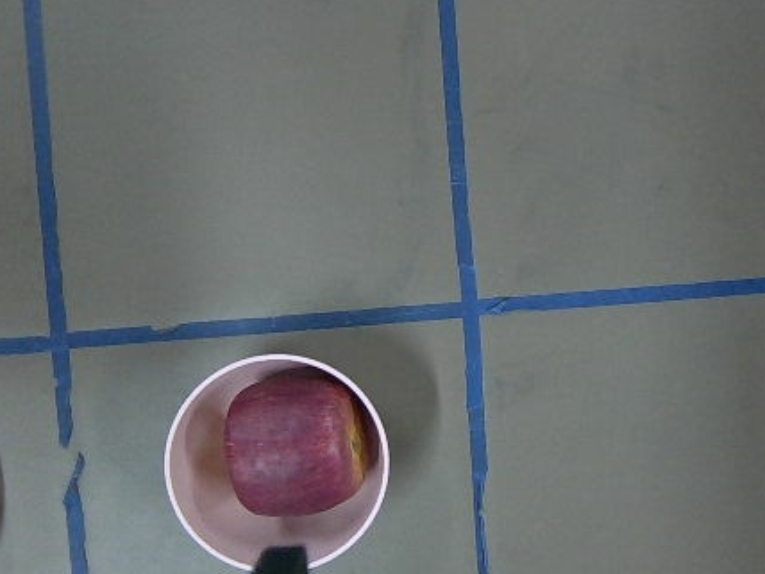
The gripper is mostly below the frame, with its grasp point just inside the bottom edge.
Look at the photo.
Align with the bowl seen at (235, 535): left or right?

left

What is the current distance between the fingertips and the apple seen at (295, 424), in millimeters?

about 299 millimeters

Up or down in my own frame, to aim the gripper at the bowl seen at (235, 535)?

down

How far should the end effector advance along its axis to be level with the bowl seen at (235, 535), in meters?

about 0.30 meters

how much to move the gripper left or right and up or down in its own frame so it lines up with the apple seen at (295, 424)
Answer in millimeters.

left: 119 millimeters / down: 56 millimeters

